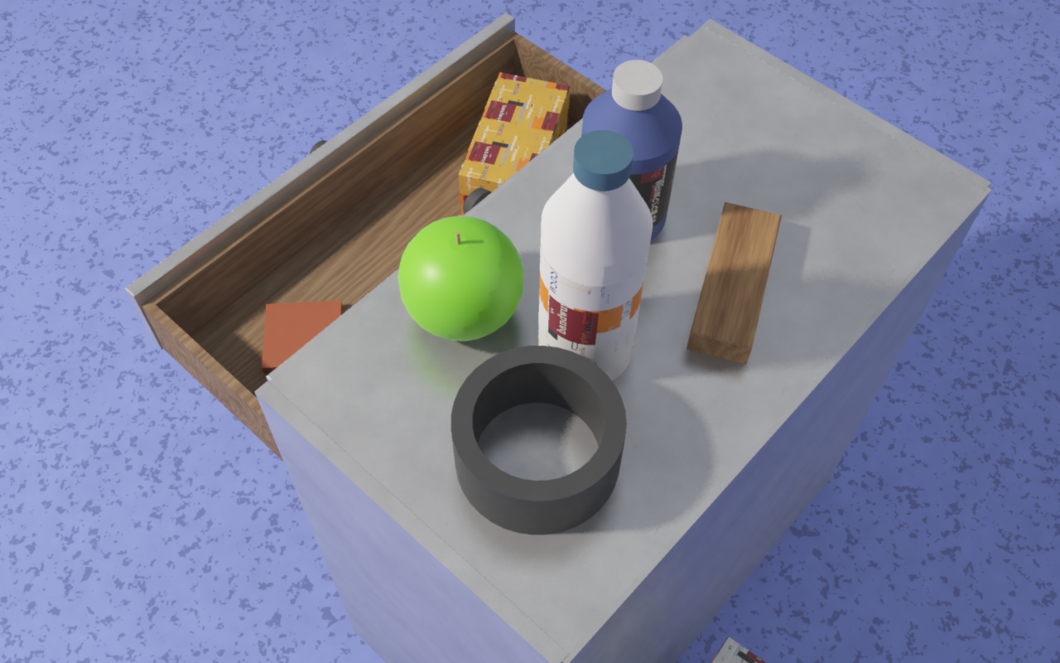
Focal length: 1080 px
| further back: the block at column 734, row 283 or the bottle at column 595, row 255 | block |
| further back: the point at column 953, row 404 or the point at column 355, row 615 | point at column 953, row 404 |
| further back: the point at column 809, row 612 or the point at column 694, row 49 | point at column 809, row 612 |
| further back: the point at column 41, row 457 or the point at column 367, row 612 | point at column 41, row 457 |
